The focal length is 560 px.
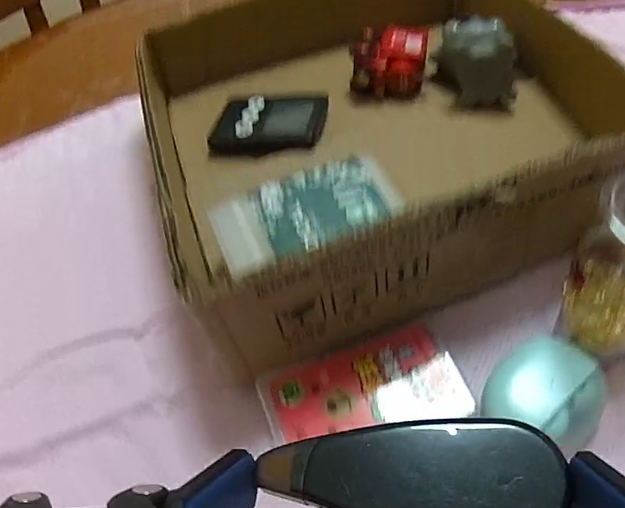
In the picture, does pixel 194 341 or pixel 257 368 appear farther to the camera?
pixel 194 341

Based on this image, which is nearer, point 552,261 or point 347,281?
point 347,281

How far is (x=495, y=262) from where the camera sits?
0.248 m

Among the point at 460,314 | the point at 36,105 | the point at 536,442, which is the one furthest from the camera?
the point at 36,105

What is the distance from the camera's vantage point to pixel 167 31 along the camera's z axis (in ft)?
1.152

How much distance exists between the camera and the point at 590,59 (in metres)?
0.282

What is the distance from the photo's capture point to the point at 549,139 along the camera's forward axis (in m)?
0.309

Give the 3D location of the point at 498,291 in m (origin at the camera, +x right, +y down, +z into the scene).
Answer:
(0.092, 0.018, 0.266)

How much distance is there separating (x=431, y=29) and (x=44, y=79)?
0.360m

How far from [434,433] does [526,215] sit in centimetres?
13.1

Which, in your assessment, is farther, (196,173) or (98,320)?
(196,173)

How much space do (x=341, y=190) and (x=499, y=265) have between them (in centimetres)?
8.2

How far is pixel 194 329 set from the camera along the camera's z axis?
0.905ft

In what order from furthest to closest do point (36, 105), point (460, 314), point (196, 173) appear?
point (36, 105), point (196, 173), point (460, 314)

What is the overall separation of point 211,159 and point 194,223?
0.188 feet

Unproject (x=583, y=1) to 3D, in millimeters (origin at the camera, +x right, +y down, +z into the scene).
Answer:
(251, -259, 459)

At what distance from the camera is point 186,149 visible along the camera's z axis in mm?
344

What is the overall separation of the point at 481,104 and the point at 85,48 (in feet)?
1.296

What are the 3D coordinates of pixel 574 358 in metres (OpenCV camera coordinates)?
(0.112, 0.044, 0.216)

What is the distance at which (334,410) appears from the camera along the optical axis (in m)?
0.230

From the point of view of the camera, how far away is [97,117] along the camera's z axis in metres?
0.410

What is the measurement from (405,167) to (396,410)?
5.57 inches

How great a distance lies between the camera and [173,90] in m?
0.385
